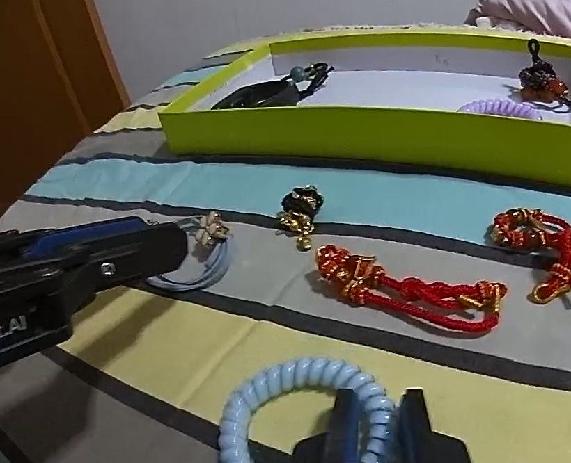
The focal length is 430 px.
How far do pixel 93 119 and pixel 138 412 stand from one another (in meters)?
1.109

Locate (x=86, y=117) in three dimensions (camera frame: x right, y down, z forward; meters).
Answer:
(-0.554, -0.324, 1.063)

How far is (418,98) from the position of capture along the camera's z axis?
0.276 metres

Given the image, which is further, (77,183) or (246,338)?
(77,183)

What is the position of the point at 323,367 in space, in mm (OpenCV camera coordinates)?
(11, 43, 131)

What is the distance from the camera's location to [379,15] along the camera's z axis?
3.994 ft

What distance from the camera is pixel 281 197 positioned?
223 mm

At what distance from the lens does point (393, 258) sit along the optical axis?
16.7 cm

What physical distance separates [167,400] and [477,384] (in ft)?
0.352

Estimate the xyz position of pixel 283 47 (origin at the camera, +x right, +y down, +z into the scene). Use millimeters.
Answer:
(-8, -170, 372)

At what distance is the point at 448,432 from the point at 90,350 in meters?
0.153

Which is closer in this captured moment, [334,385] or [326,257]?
[334,385]

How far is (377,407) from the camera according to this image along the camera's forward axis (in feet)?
0.378

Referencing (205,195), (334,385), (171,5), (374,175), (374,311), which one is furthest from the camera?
(171,5)

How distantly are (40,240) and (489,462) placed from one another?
7.17 inches

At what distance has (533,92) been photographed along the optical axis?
243 millimetres

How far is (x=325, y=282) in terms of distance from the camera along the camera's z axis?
0.549 ft

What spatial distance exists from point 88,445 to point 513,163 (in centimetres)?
22.0

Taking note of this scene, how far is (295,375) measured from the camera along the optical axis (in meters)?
0.133

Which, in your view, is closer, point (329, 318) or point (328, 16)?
point (329, 318)

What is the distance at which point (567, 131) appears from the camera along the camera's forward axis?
156mm

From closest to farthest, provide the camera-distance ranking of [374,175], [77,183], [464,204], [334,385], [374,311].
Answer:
1. [334,385]
2. [374,311]
3. [464,204]
4. [374,175]
5. [77,183]

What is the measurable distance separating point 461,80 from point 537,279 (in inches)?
8.02
